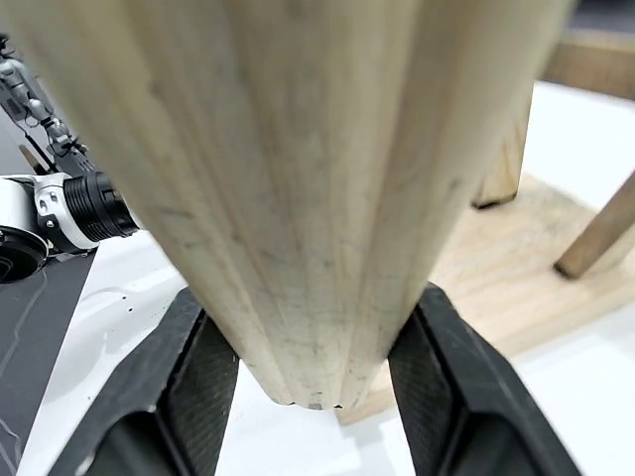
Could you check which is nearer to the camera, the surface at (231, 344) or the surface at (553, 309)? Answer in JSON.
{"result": "surface at (231, 344)"}
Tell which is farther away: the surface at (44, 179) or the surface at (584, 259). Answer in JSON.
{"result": "surface at (44, 179)"}
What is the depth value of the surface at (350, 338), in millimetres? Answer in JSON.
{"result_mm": 68}
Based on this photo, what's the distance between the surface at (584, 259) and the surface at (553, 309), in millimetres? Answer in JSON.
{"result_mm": 40}
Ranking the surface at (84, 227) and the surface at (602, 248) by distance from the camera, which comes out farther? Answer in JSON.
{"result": "surface at (84, 227)"}
